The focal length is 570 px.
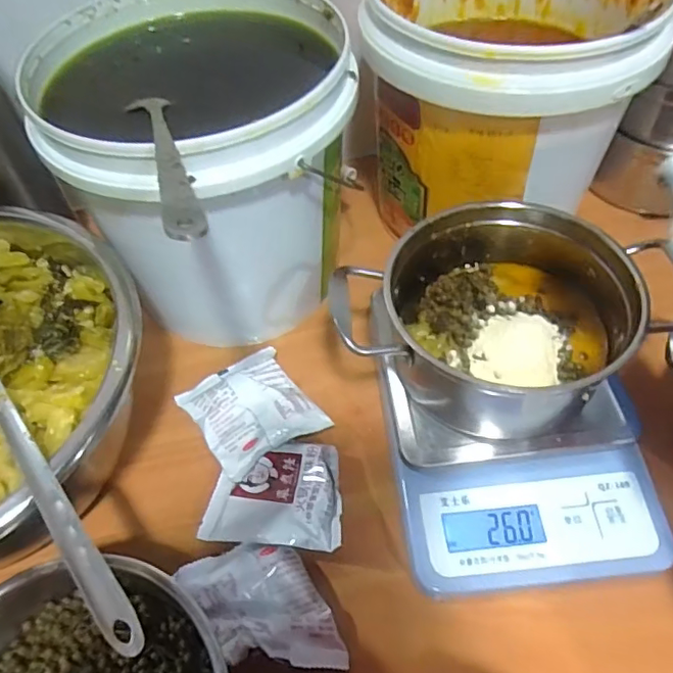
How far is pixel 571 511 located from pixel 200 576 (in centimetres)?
22.9

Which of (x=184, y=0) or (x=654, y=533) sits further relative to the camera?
(x=184, y=0)

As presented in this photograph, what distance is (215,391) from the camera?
420mm

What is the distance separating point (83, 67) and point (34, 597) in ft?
1.16

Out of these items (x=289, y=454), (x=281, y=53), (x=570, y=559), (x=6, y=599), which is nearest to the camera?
(x=6, y=599)

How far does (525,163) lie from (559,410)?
0.17m

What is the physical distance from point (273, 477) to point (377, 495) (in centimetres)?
7.2

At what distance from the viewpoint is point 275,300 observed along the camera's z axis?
0.44 meters

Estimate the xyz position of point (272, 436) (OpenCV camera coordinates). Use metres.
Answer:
(-0.045, 0.070, 0.390)

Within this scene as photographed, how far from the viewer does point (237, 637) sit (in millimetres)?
301

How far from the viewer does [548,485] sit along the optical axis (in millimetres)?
366

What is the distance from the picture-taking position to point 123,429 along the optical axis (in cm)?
37.6

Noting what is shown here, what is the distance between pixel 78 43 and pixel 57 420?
0.27 meters

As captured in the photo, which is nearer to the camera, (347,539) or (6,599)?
(6,599)

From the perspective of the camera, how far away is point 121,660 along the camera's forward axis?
0.980ft

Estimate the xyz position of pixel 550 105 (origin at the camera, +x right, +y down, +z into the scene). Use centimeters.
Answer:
(13.4, -14.4, 36.6)

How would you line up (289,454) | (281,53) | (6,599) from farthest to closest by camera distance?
(281,53) > (289,454) > (6,599)

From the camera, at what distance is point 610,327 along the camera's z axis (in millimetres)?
378

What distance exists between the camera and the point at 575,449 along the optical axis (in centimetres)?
36.2

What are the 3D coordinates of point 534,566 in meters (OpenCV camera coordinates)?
(0.119, 0.138, 0.341)

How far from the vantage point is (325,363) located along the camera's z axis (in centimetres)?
45.7

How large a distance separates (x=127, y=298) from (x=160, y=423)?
0.12 meters

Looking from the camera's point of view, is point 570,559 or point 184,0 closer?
point 570,559
